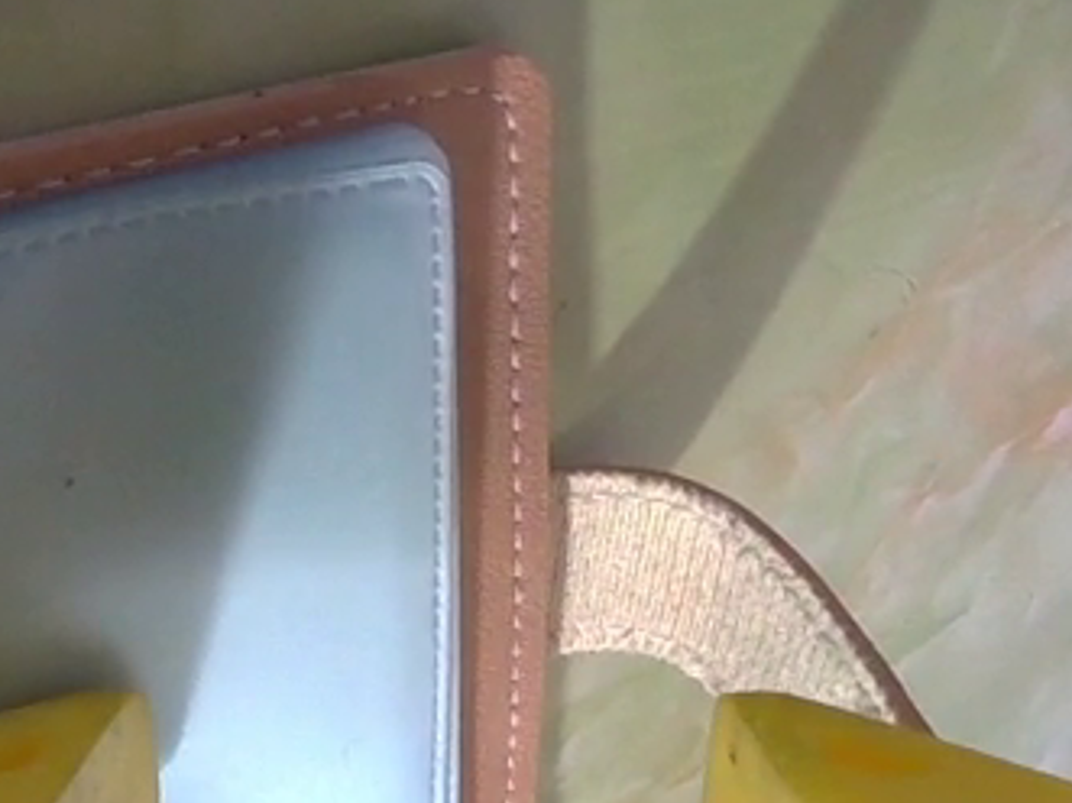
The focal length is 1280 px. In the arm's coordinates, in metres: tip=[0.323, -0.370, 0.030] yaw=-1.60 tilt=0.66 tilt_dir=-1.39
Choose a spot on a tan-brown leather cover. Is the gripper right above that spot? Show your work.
Tan-brown leather cover: at (480, 101)
Spot straight below the gripper: (371, 626)
Error right in the image ~ 0.013 m
Error up in the image ~ 0.039 m
Image right, in the arm's axes = (cos(yaw), sin(yaw)) = (cos(-1.60), sin(-1.60)) = (-0.029, -1.000)
Image up, in the arm's axes = (-sin(yaw), cos(yaw)) = (1.000, -0.029)
Move = error right * image right + error up * image up = 0.013 * (-0.029, -1.000) + 0.039 * (1.000, -0.029) = (0.039, -0.014) m
Goal = tip + move = (0.323, -0.370) + (0.039, -0.014) = (0.362, -0.384) m
Distance to move = sqrt(0.039**2 + (-0.014)**2) = 0.041 m
Lined up (within 0.02 m)? 0.041 >= 0.02, so no
